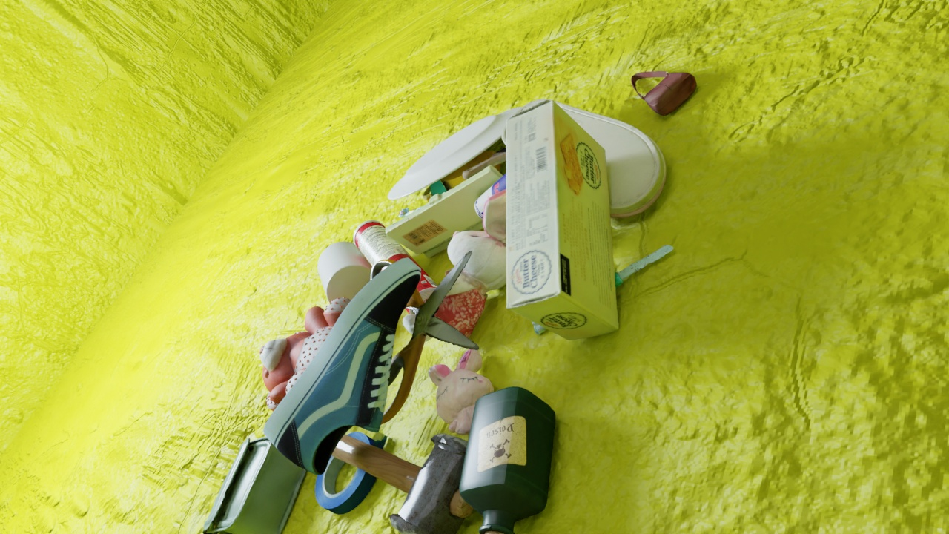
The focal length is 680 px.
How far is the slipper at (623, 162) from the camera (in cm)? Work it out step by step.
Edge pixels: (572, 106), (627, 217)
Physical size across the view ≈ 14.4 cm
Size in the image = sqrt((627 - 572)^2 + (217 - 106)^2) = 124 px
Depth = focal length * physical size / size in the image = 680 * 14.4 / 124 = 79.0 cm
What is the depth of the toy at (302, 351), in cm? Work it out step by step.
Edge pixels: (348, 298), (267, 404)
Physical size across the view ≈ 18.4 cm
Size in the image = sqrt((348 - 267)^2 + (404 - 298)^2) = 133 px
Depth = focal length * physical size / size in the image = 680 * 18.4 / 133 = 94.1 cm
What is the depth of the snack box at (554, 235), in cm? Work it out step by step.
Edge pixels: (549, 100), (567, 339)
Physical size across the view ≈ 22.9 cm
Size in the image = sqrt((567 - 549)^2 + (339 - 100)^2) = 240 px
Depth = focal length * physical size / size in the image = 680 * 22.9 / 240 = 64.9 cm
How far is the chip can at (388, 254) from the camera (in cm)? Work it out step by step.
Edge pixels: (358, 225), (426, 299)
Physical size across the view ≈ 13.5 cm
Size in the image = sqrt((426 - 358)^2 + (299 - 225)^2) = 100 px
Depth = focal length * physical size / size in the image = 680 * 13.5 / 100 = 91.8 cm
